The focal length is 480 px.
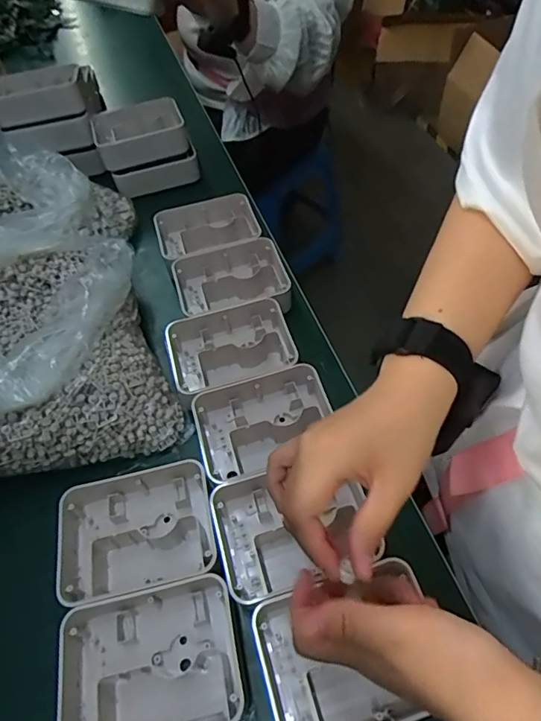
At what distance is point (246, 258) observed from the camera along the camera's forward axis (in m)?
0.61

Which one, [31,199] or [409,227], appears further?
[409,227]

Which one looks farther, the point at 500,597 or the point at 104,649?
the point at 104,649

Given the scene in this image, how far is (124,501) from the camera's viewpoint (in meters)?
0.45

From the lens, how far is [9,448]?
0.41 meters

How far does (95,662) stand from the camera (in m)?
0.38

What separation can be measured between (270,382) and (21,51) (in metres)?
0.95

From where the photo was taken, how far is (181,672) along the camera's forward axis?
1.210 ft

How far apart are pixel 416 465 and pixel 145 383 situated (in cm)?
29.7

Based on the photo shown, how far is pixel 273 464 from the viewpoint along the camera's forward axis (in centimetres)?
30.3

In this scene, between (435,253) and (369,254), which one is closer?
(435,253)

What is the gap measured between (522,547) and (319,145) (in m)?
1.17

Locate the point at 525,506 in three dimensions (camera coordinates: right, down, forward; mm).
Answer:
(158, 90, 297)

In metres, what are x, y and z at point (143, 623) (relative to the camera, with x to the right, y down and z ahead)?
(-0.104, 0.216, 0.394)

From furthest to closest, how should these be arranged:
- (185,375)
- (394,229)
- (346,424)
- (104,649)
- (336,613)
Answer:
(394,229)
(185,375)
(104,649)
(346,424)
(336,613)

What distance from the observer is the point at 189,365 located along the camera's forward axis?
0.53 metres

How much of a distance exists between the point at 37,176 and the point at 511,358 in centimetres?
58.8

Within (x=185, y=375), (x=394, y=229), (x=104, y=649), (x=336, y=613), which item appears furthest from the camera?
(x=394, y=229)

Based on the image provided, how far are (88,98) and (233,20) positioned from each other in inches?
10.07

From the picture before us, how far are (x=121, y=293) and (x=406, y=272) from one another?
1371mm

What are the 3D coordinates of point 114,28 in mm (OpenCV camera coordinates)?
(-315, -671, 971)

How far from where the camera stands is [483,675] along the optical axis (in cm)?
20.5

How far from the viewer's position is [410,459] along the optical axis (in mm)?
254
